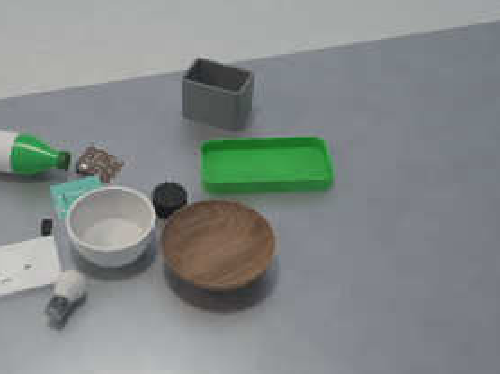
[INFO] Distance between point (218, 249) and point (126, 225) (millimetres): 145
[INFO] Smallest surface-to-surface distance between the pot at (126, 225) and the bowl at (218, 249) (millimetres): 12
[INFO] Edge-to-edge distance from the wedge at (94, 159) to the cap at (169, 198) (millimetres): 83
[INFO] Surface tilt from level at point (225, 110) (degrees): 90
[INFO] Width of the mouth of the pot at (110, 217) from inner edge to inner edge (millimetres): 118
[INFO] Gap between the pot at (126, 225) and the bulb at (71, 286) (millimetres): 28
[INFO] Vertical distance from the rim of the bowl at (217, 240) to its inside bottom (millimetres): 39
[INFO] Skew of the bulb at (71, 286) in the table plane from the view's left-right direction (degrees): 74
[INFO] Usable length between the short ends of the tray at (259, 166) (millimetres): 202
